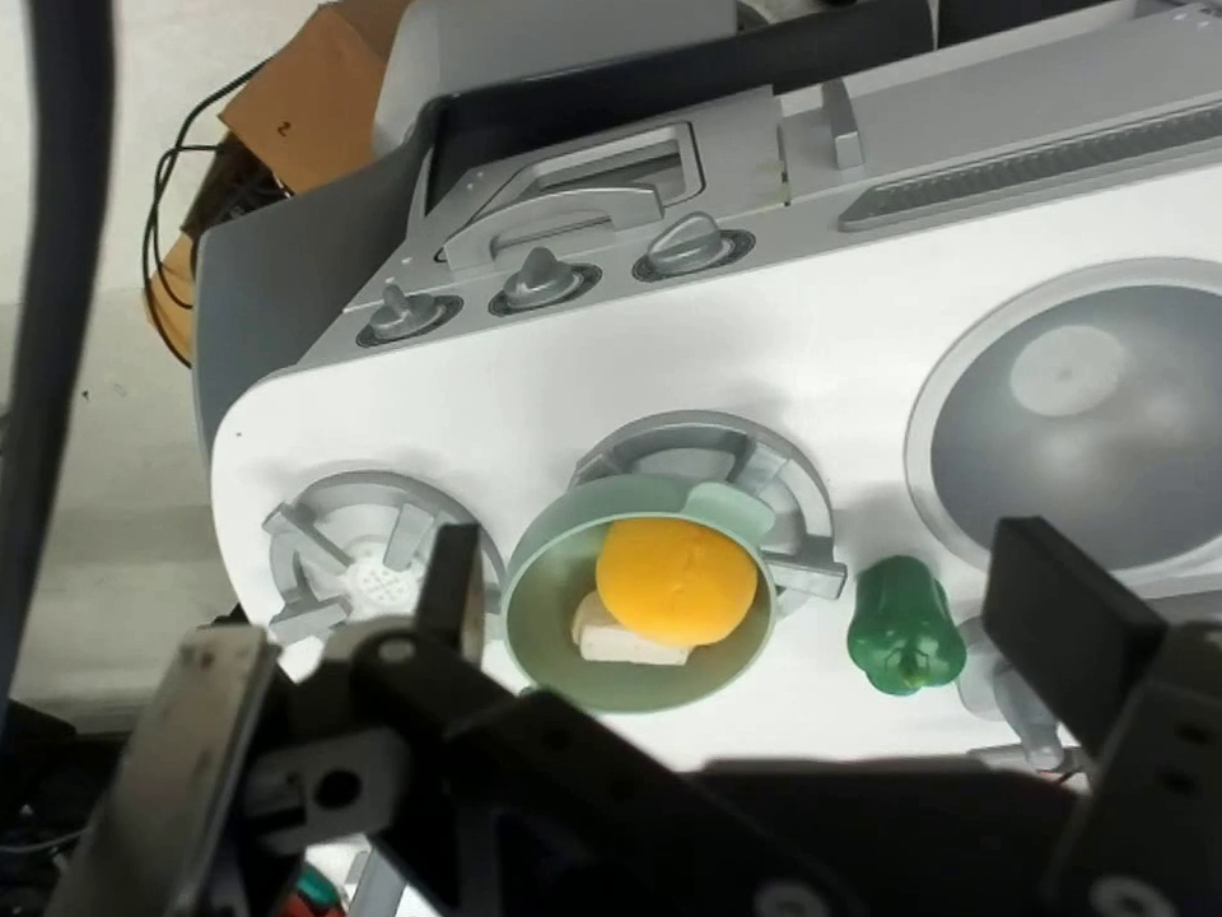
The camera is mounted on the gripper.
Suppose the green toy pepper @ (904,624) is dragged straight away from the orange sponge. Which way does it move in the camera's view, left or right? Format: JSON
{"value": "right"}

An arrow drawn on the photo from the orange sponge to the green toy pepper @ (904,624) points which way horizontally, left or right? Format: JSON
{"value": "right"}

